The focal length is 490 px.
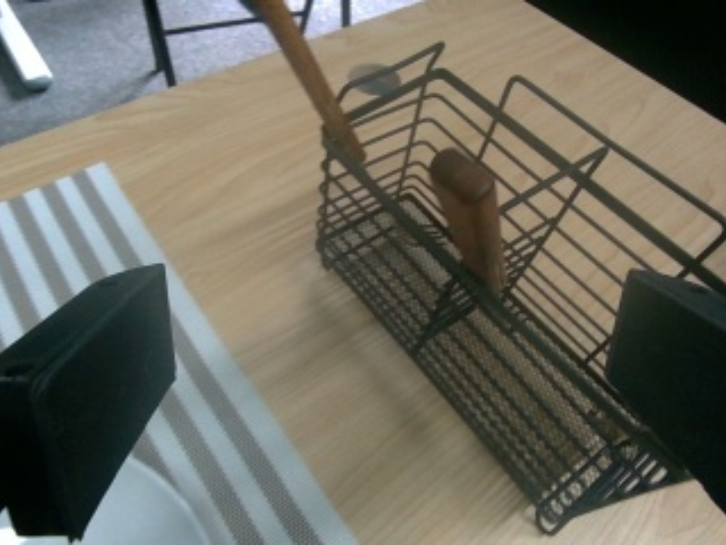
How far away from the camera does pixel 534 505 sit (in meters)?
0.26

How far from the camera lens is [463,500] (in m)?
0.26

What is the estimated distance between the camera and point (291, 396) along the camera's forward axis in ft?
0.93

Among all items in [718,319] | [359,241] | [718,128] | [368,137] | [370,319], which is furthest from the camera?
[718,128]

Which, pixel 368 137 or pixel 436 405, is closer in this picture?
pixel 436 405

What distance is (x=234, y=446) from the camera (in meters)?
0.27

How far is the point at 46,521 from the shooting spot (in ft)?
0.20

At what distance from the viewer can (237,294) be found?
318mm

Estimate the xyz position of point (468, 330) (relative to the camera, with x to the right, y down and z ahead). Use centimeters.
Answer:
(6.7, 3.7, 32.0)

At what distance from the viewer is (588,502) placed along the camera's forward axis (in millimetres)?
231

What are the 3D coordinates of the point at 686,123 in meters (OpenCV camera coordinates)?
(0.307, -0.141, 0.476)

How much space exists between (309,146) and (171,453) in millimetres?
254

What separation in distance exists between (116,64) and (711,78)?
60.40 inches

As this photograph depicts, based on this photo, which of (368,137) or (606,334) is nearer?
(606,334)

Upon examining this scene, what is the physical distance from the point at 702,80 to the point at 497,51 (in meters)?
0.92

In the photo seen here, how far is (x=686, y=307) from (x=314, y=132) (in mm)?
370

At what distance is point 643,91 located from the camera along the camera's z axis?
1.638 feet

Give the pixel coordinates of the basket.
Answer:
(545, 375)
